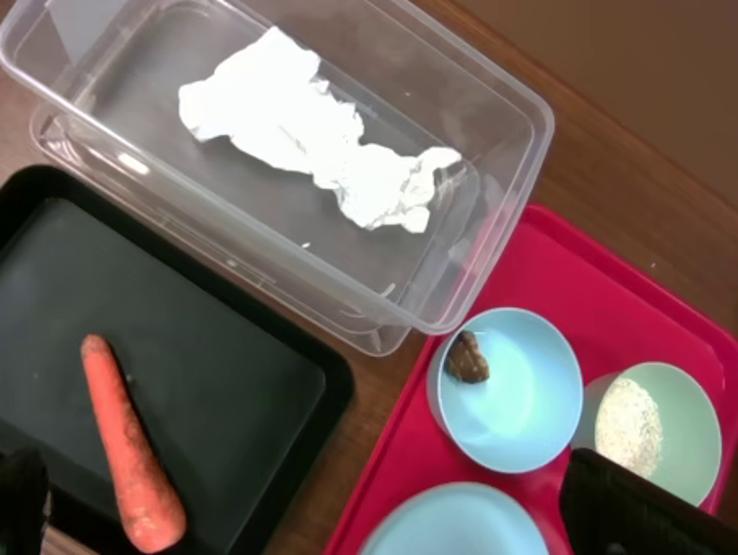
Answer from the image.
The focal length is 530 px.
Looking through the camera, the tissue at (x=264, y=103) is about 0.392 m away.
Looking through the camera, the small blue bowl at (x=509, y=417) is about 0.428 m away.
To be aimed dead at the tissue, I should move in my camera view up.
Aligning the TCP with the tissue requires a shift to the left.
Laterally, the small blue bowl at (x=509, y=417) lies away from the gripper tips by 0.163 m right.
